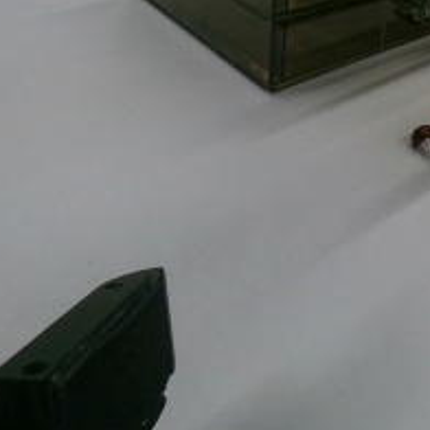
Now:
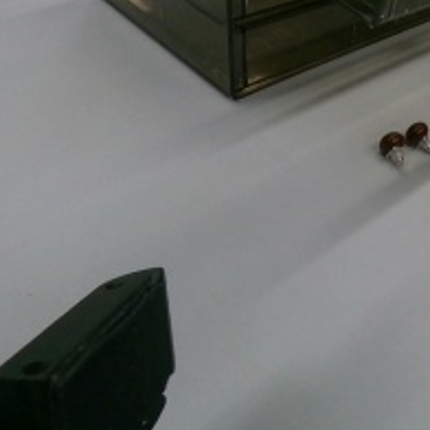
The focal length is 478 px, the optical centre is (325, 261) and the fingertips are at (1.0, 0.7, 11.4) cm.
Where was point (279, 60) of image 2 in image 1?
[315, 56]
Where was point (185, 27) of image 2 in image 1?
[226, 23]
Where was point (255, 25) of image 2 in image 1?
[296, 21]
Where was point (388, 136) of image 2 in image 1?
[420, 129]
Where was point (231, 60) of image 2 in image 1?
[271, 54]
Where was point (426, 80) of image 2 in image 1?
out of view
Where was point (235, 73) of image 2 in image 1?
[274, 67]
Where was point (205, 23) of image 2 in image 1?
[248, 18]
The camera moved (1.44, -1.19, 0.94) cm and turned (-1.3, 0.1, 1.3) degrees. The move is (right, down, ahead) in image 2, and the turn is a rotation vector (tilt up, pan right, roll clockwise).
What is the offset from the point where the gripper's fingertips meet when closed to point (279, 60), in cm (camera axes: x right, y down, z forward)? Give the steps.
In image 1: (315, 56)
Lens distortion: small
With the camera's turn undone = (315, 56) rotated by (1.3, -0.1, -1.3) degrees = (309, 43)
Shift in x = 309 - 279 = 30 px
Pixels from centre = 309 - 325 = -16 px
Depth = (focal length * move right - pixels from centre * move ahead) / shift = (478 * 1.44 - (-16) * 0.94) / 30 = (688.32 - (-15.04)) / 30 = 703.36 / 30 = 23.4 cm
Right of the camera = (x - centre x) * depth / focal length = (279 - 325) * 23.4 / 478 = -2.3 cm
Down from the camera = (y - centre y) * depth / focal length = (60 - 261) * 23.4 / 478 = -9.8 cm
Offset = (right, down, depth) - fingertips = (-2.3, -9.8, 23.4) - (1.0, 0.7, 11.4) = (-3.3, -10.5, 12.0) cm
Would the fingertips close on that exact spot? no
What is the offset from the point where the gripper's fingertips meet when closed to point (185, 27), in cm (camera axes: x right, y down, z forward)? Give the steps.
In image 1: (226, 23)
Lens distortion: small
With the camera's turn undone = (226, 23) rotated by (1.3, -0.1, -1.3) degrees = (218, 12)
Shift in x = 218 - 185 = 33 px
Pixels from centre = 218 - 325 = -107 px
Depth = (focal length * move right - pixels from centre * move ahead) / shift = (478 * 1.44 - (-107) * 0.94) / 33 = (688.32 - (-100.58)) / 33 = 788.9 / 33 = 23.9 cm
Right of the camera = (x - centre x) * depth / focal length = (185 - 325) * 23.9 / 478 = -7.0 cm
Down from the camera = (y - centre y) * depth / focal length = (27 - 261) * 23.9 / 478 = -11.7 cm
Offset = (right, down, depth) - fingertips = (-7.0, -11.7, 23.9) - (1.0, 0.7, 11.4) = (-8.0, -12.4, 12.5) cm
Would the fingertips close on that exact spot? no
